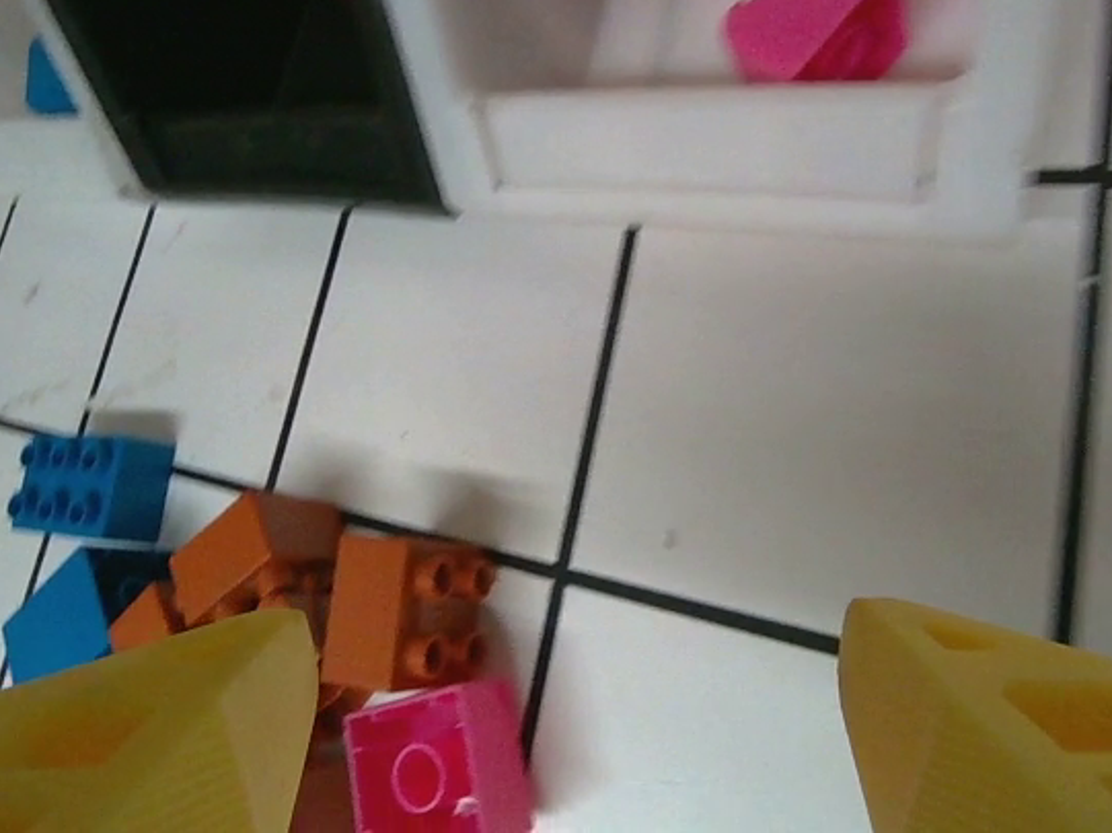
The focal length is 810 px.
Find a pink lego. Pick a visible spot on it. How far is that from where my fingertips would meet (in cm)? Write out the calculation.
Where the fingertips would meet: pixel (572, 648), depth ≈ 9.3 cm
Pink lego: pixel (436, 762), depth ≈ 16.8 cm
Forward = object depth - fingertip depth = 16.8 - 9.3 = 7.5 cm
Right of the fingertips ≈ -2.7 cm
Down from the fingertips ≈ 5.2 cm
Distance = √(forward² + right² + down²) = √(7.5² + (-2.7)² + 5.2²) = 9.5 cm
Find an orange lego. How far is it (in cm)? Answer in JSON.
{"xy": [401, 611], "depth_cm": 17.2}
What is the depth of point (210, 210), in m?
0.289
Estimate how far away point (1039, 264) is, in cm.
16.1
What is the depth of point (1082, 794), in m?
0.054
